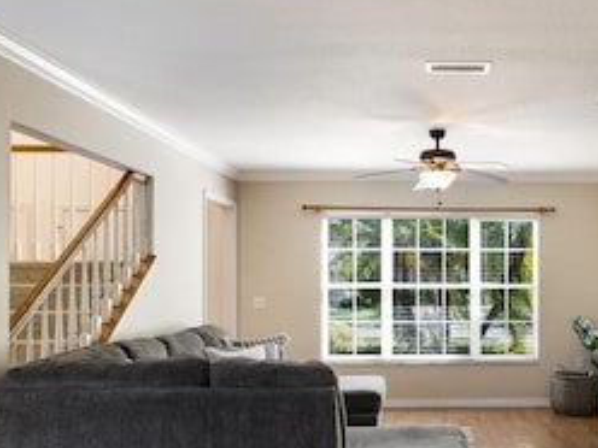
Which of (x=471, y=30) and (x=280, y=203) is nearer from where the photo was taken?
(x=471, y=30)

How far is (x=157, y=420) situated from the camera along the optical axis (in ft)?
13.2

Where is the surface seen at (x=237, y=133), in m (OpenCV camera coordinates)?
(-0.44, -0.71, 6.70)

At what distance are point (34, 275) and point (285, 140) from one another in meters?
2.23

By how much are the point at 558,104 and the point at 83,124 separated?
3.00 m

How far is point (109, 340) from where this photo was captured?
570 centimetres

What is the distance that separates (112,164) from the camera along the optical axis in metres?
5.84

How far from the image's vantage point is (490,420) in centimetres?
760

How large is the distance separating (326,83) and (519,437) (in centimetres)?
371

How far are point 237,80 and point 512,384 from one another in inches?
200

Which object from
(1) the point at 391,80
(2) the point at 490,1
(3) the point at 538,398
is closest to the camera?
(2) the point at 490,1

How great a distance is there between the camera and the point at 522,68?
4365 millimetres

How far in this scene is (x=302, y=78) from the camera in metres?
4.84

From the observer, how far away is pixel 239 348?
22.6 feet

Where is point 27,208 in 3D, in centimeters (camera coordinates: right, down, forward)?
(-229, -11, 767)

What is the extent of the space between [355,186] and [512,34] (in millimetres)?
5068

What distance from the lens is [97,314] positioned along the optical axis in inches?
224

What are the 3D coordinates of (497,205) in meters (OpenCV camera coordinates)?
(2.21, -0.21, 8.62)

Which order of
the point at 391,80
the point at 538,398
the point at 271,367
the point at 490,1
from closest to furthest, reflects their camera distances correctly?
1. the point at 490,1
2. the point at 271,367
3. the point at 391,80
4. the point at 538,398

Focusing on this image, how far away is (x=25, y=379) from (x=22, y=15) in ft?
5.61

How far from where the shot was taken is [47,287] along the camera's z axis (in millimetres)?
5110

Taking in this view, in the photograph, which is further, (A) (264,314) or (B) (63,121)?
(A) (264,314)

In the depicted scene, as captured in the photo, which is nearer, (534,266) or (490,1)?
(490,1)
